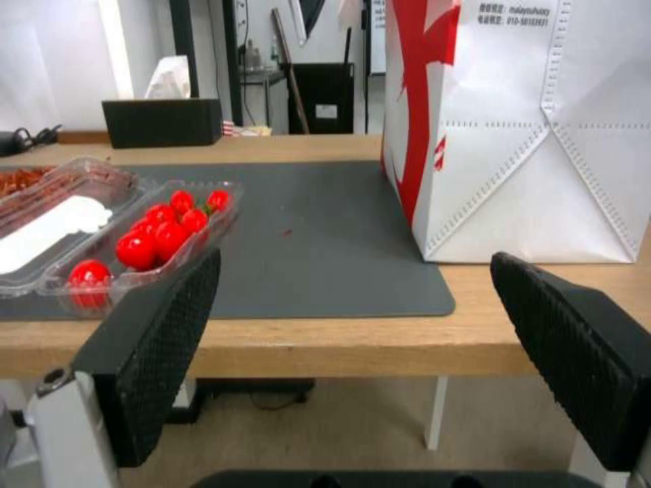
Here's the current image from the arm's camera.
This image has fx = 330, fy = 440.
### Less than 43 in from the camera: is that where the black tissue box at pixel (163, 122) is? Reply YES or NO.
YES

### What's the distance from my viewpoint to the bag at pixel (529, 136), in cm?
about 26.4 cm

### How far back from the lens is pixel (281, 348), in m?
about 0.223 m

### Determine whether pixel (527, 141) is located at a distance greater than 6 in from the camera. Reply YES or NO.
YES

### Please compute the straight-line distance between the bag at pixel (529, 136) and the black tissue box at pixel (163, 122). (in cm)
about 72.0 cm

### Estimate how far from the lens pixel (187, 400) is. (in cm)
about 122.6 cm

